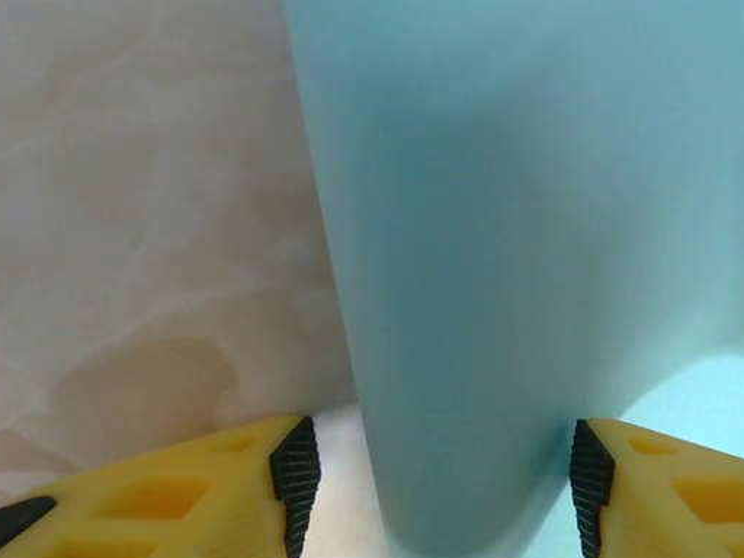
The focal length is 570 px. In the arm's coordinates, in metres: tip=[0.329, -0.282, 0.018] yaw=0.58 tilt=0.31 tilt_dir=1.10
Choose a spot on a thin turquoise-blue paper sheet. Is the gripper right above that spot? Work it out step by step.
Thin turquoise-blue paper sheet: at (576, 89)
Going straight down, the gripper lands at: (441, 438)
Gap right in the image ≈ 0.021 m
Gap up in the image ≈ 0.056 m
Image right, in the arm's axes = (cos(yaw), sin(yaw)) = (cos(0.58), sin(0.58)) = (0.836, 0.548)
Image up, in the arm's axes = (-sin(yaw), cos(yaw)) = (-0.548, 0.836)
Move = gap right × image right + gap up × image up = 0.021 × (0.836, 0.548) + 0.056 × (-0.548, 0.836) = (-0.013, 0.058) m
Target = tip + move = (0.329, -0.282) + (-0.013, 0.058) = (0.316, -0.224) m
Length of the move = √((-0.013)² + 0.058²) = 0.059 m
Lined up (within 0.02 m)? 0.059 ≥ 0.02, so no
